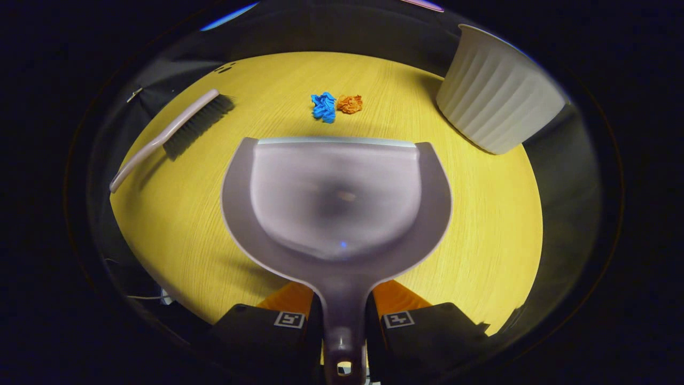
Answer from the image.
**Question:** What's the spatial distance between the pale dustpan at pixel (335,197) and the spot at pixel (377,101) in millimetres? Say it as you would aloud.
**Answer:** Two hundred three millimetres.

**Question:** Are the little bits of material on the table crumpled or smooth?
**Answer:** Crumpled

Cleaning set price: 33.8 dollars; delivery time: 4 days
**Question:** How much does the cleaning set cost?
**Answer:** The cleaning set costs 33.8 dollars.

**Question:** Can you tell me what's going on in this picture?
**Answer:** A gripper holds a dustpan over a round wooden table with a brush, a ribbed bin and two small crumpled scraps, one blue and one orange-brown.

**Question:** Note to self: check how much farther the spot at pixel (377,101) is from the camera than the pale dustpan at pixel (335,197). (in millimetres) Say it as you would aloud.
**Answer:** Seventy-one millimetres.

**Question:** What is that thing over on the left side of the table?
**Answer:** It is a hand brush with dark bristles and a pale handle.

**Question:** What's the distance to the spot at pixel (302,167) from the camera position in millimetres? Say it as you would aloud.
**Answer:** One hundred seventy-three millimetres.

